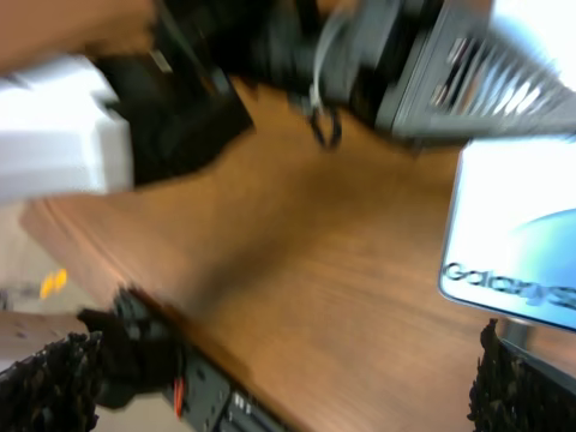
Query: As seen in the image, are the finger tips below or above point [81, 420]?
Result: Above.
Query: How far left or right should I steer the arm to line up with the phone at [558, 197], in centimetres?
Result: 11.6 centimetres right.
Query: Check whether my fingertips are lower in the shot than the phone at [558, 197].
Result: Yes.
